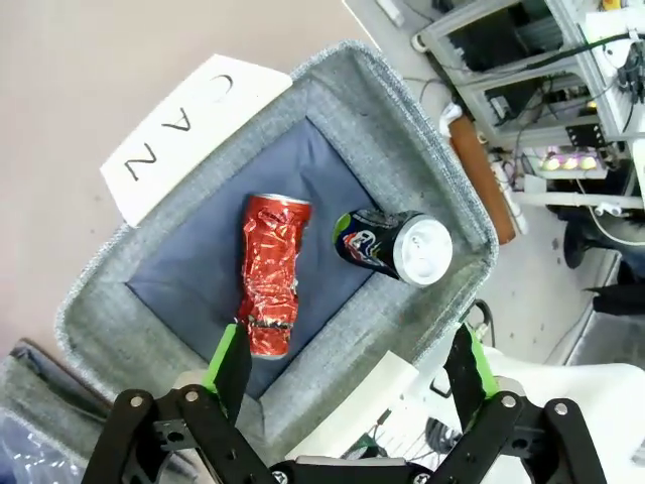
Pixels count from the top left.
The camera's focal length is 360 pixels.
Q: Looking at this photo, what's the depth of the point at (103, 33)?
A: 24.5 cm
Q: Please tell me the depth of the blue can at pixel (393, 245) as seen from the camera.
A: 28.0 cm
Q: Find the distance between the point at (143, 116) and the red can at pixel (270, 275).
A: 18.4 cm
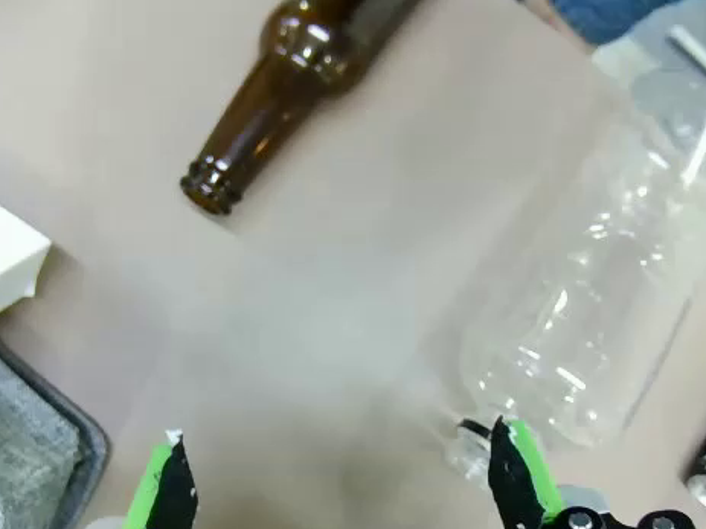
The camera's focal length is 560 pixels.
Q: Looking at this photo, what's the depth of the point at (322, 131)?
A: 22.3 cm
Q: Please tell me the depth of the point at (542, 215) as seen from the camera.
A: 22.9 cm
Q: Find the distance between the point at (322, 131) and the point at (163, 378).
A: 11.6 cm
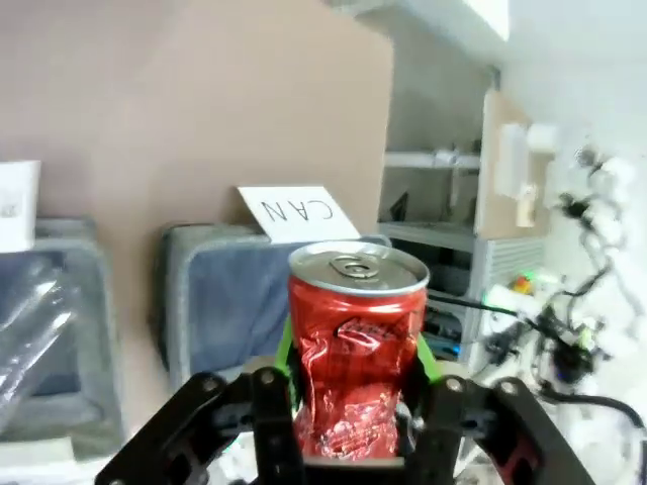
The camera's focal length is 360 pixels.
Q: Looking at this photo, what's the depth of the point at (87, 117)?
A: 26.4 cm
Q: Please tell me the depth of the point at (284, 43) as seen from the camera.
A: 40.1 cm
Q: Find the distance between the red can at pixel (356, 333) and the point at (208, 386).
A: 5.0 cm
